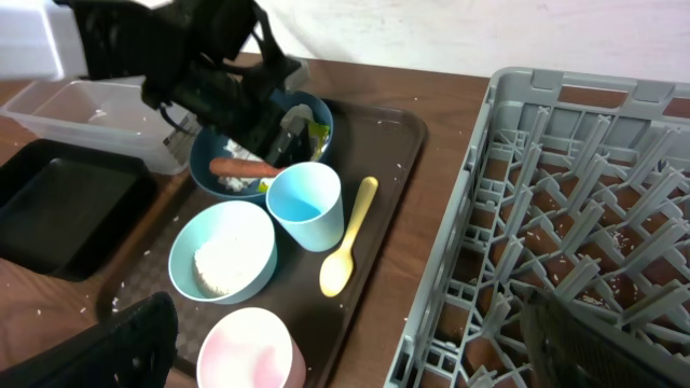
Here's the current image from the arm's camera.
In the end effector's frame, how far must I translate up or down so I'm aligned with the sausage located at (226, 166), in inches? Down: 3.6 in.
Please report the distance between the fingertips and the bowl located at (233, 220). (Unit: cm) Around 34.2 cm.
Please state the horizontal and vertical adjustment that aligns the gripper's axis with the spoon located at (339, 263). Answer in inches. Left: 0.2 in / down: 6.3 in.
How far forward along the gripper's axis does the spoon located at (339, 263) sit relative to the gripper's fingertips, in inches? Around 9.7 in.
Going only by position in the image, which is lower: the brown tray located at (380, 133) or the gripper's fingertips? The gripper's fingertips.
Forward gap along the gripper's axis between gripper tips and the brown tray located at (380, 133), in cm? Around 42.2 cm.
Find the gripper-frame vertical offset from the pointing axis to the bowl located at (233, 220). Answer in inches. Down: 5.1 in.
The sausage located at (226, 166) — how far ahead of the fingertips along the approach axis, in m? Around 0.367 m.
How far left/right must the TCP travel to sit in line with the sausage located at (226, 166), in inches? Left: 6.1 in.
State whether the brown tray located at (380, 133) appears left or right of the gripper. Right.
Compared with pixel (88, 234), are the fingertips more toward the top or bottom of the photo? Bottom.
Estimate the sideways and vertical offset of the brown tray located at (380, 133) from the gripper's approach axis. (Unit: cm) Right: 5.2 cm / down: 6.0 cm.
